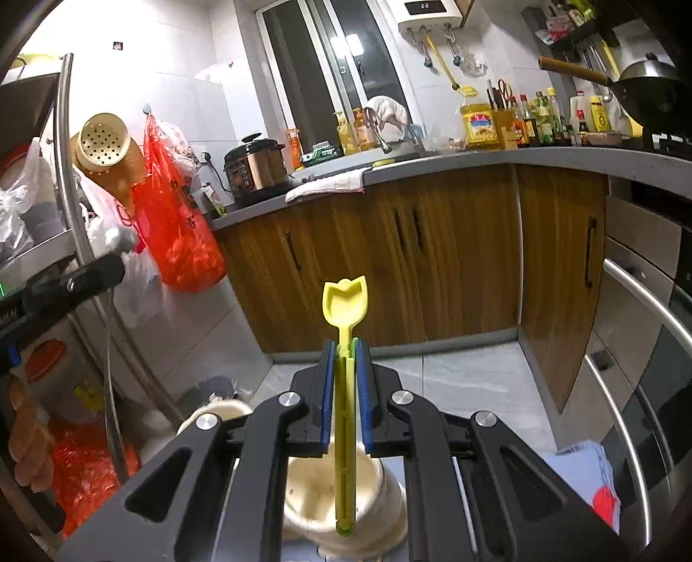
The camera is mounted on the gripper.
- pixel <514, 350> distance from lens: 37.2 inches
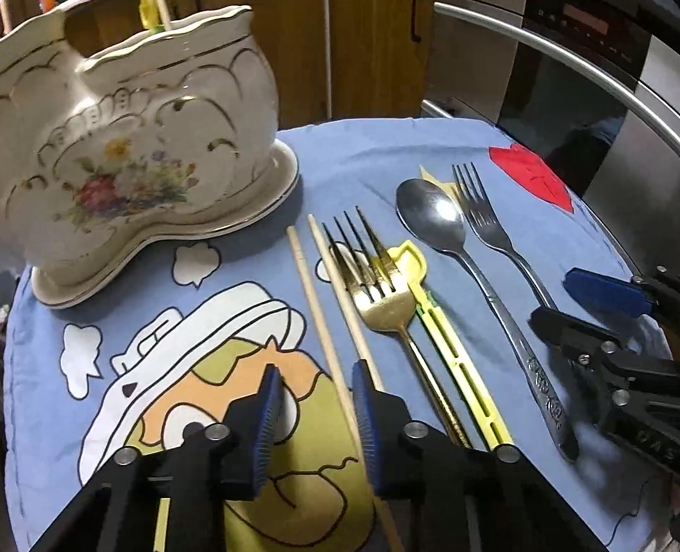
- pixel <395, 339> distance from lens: 5.4 inches
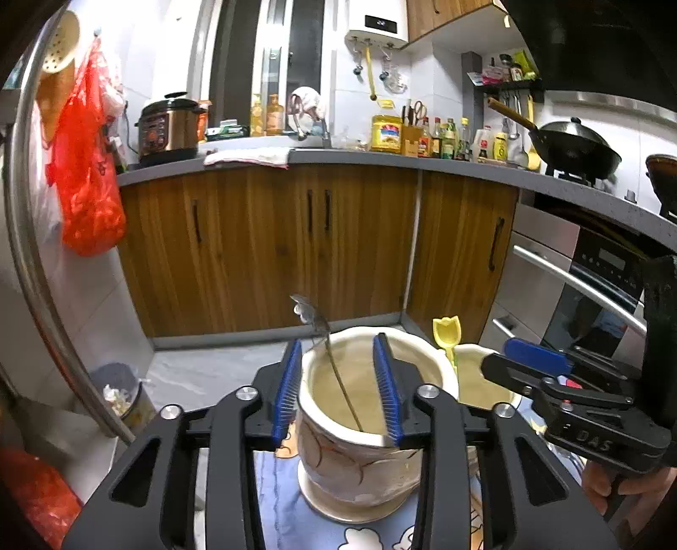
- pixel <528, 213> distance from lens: 19.8 inches
